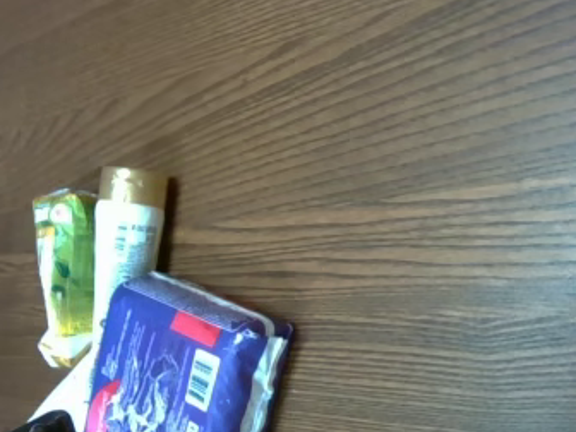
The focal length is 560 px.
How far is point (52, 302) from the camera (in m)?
0.414
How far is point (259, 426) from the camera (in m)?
0.344
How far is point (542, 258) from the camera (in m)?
0.291
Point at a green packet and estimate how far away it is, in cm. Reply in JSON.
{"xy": [66, 206], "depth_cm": 42.4}
